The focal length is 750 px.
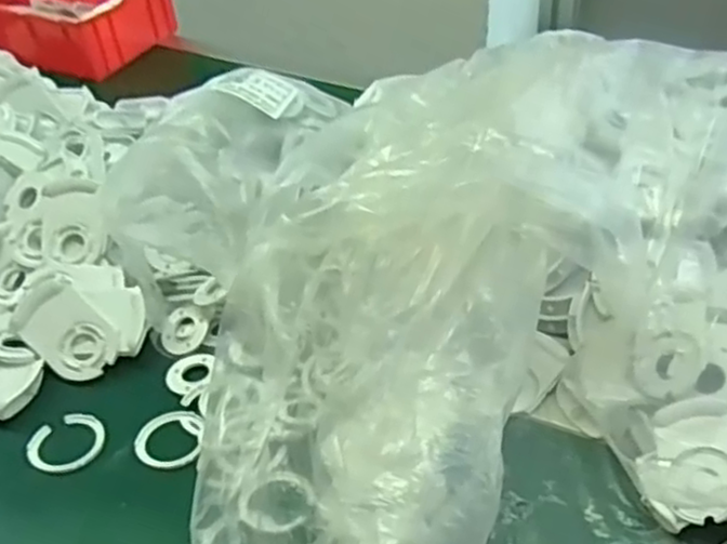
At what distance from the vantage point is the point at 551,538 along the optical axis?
19.11 inches

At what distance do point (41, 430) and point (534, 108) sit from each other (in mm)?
450

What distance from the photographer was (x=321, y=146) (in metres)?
0.605

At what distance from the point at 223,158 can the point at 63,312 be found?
18.3 cm

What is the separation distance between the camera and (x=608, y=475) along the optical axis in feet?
1.704

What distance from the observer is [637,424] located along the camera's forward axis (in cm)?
52.6

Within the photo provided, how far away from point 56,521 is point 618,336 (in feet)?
1.398

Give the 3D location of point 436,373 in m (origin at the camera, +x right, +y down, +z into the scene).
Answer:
(0.050, 0.068, 0.478)

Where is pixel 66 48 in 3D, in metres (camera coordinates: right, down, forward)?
(-0.381, -0.289, 1.087)

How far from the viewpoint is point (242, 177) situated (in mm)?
674

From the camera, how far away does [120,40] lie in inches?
44.43

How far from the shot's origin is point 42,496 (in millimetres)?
556

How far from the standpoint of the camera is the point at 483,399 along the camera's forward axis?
0.473m

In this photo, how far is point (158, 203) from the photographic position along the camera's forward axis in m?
0.664

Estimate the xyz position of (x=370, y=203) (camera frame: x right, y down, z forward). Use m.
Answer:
(0.009, -0.042, 0.500)

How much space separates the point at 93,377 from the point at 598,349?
0.410m

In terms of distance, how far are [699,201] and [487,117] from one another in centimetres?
18.4
